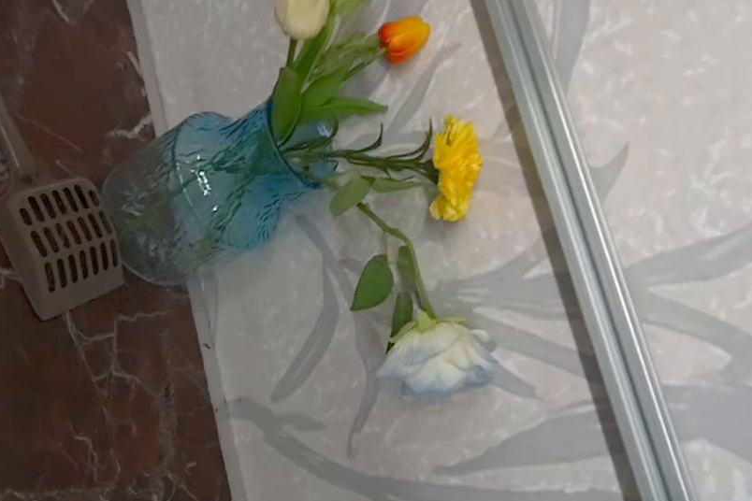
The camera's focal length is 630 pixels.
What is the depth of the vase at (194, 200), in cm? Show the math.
True size ≈ 17.2 cm
Edge pixels: (120, 251), (278, 145)
Size in pixels = √((278 − 120)² + (251 − 145)²) = 190 px
Distance = focal length × true size ÷ size in pixels = 630 × 17.2 ÷ 190 = 57.0 cm
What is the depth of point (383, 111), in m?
0.561
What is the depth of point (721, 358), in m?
0.427
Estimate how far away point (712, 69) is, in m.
0.429
